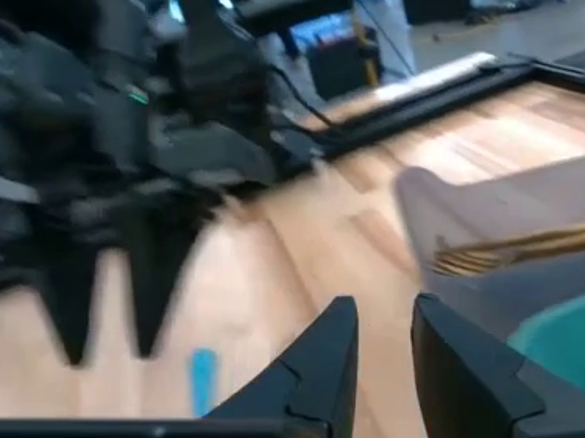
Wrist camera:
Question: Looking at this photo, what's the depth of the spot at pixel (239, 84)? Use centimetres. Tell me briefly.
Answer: I'd say 52.9cm.

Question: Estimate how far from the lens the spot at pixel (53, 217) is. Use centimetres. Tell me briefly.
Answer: Approximately 27.8cm.

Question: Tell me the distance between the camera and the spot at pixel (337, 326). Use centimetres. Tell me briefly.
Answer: Somewhere near 8.8cm.

